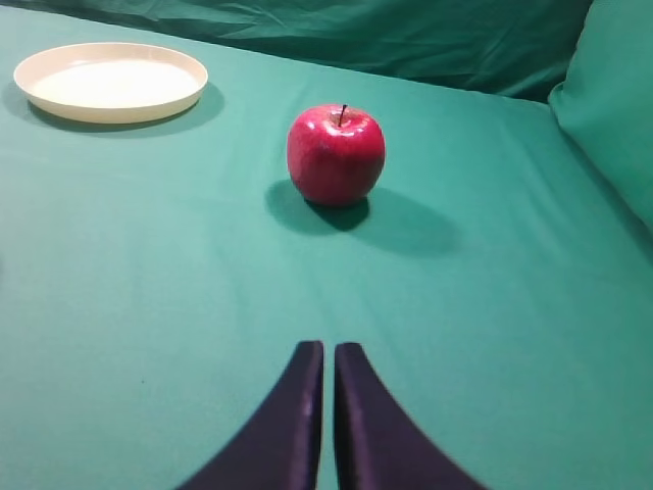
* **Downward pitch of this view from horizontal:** 38°
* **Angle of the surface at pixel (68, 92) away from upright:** 88°
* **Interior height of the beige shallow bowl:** 19 mm
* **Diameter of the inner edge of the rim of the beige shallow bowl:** 180 mm
